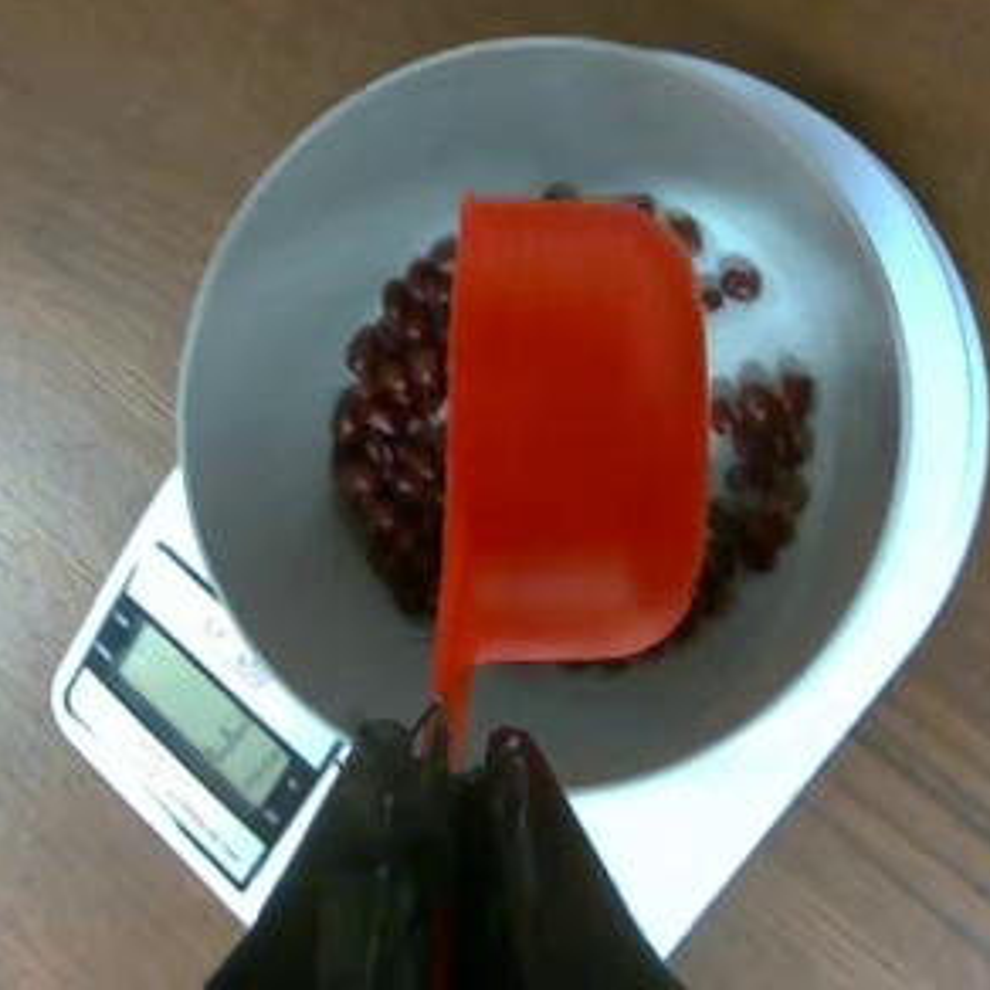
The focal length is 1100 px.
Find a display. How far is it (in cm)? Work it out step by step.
Location: (184, 696)
Edge pixels: (130, 646), (275, 783)
Apparent size = √((275 − 130)² + (783 − 646)²) = 199 px
Real size ≈ 5.0 cm
Depth = focal length × real size / apparent size = 1100 × 5.0 / 199 = 27.6 cm
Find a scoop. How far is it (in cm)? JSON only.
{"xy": [578, 449], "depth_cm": 10.1}
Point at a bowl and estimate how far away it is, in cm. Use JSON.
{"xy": [510, 113], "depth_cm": 19.4}
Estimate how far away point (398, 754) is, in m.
0.085
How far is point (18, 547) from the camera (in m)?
0.309
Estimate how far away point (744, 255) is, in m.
0.206
